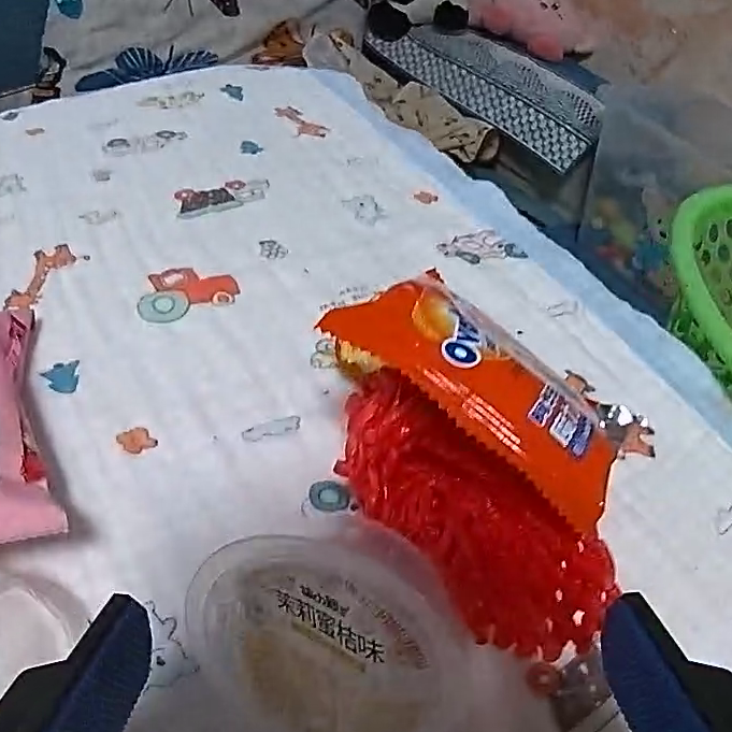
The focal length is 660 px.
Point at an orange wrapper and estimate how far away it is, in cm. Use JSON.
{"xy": [424, 332], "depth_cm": 16.7}
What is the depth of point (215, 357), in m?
0.251
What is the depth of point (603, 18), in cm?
100.5
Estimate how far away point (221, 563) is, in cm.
19.2
